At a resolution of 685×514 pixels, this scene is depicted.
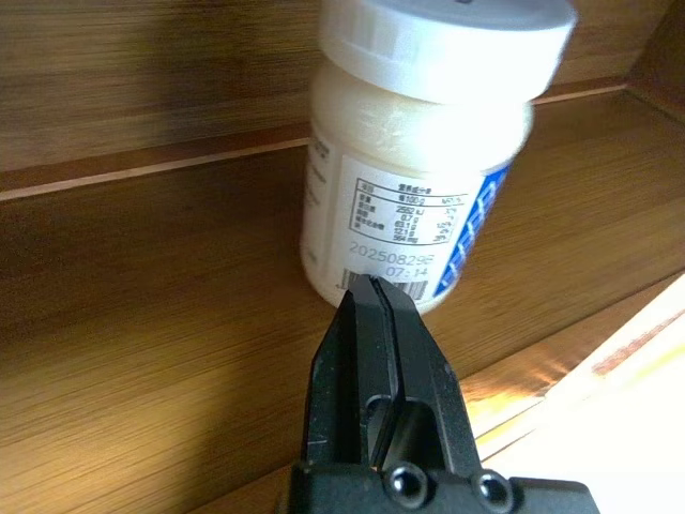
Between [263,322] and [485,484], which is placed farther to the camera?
[263,322]

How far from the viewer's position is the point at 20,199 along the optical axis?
19.2 cm

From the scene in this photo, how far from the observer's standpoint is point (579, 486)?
0.063m

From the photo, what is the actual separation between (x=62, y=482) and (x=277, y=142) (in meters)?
0.183

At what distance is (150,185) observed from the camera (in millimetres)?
207

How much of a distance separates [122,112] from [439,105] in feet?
0.559

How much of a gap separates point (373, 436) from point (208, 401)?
0.079 m

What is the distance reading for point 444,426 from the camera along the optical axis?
0.224 feet

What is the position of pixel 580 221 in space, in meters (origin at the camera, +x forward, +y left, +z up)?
(0.222, -0.126, 0.020)

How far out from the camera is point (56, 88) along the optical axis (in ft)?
0.596

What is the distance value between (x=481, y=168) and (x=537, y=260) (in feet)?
0.351

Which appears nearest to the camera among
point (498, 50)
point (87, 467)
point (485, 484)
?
point (485, 484)

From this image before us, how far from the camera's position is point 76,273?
0.545ft

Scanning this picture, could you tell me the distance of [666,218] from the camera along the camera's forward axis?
23.1cm

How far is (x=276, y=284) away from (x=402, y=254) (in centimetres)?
6.3

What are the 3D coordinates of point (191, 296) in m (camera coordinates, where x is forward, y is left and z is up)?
(0.162, 0.058, -0.014)

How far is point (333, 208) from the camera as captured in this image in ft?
0.405

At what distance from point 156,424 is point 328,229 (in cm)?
7.9

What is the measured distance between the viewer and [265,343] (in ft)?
0.491

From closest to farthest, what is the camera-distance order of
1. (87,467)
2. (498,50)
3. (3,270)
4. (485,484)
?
(485,484) < (498,50) < (87,467) < (3,270)

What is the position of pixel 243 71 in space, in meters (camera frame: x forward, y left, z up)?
(0.214, 0.050, 0.096)

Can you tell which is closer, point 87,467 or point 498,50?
point 498,50

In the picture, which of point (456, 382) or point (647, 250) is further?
point (647, 250)
